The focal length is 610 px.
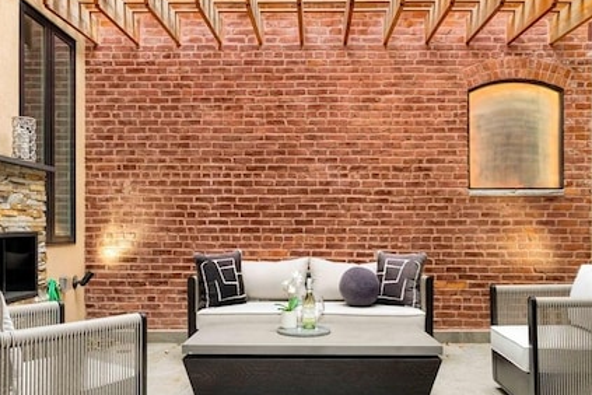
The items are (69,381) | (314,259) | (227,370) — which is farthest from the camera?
(314,259)

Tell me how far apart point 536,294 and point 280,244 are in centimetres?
250

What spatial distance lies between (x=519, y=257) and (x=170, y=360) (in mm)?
3391

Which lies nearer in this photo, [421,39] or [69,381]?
[69,381]

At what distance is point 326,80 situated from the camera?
596 cm

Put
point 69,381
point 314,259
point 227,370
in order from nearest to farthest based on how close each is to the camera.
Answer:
point 69,381, point 227,370, point 314,259

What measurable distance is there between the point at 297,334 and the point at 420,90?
10.2ft

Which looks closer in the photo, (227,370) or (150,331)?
(227,370)

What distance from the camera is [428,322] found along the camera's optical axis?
4.80 meters

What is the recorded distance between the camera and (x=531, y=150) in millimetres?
5935

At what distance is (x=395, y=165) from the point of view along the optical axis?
5896 millimetres

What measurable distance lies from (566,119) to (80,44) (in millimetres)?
4694

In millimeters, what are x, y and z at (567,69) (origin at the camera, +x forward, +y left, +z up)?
(5911, -2600, 1221)

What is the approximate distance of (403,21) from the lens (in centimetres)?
596

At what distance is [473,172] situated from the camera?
233 inches

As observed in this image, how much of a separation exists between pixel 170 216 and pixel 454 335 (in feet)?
9.72

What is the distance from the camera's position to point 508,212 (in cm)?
585

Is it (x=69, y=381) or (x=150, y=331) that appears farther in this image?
(x=150, y=331)

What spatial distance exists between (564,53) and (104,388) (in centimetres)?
528

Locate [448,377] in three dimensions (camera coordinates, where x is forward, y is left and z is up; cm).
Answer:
(449, -114, -135)

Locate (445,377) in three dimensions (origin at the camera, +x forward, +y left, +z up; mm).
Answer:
(4486, -1121, -1346)

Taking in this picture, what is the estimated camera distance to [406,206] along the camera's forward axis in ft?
19.3

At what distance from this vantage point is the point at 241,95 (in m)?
5.96
